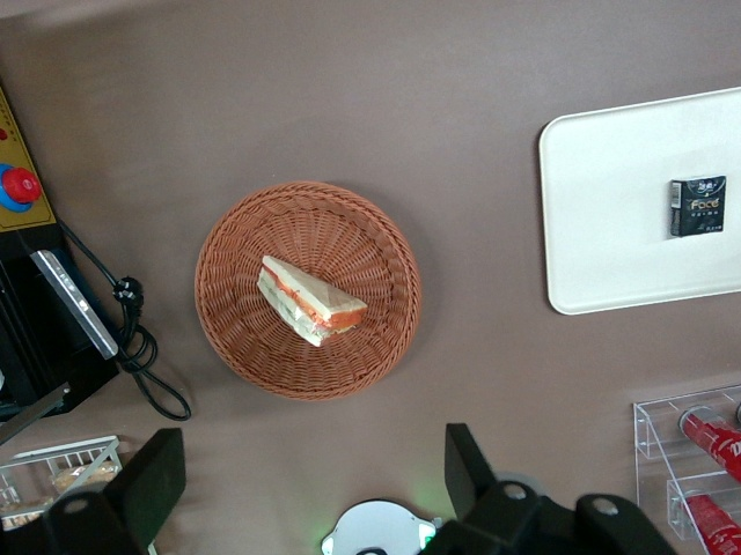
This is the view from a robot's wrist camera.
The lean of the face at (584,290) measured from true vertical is 89 degrees.
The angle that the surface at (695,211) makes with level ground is 3 degrees.
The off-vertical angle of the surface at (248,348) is 35 degrees.
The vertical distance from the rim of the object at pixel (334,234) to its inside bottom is 4.3 cm.
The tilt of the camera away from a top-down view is 14 degrees.
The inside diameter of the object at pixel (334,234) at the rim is 27.4 cm.
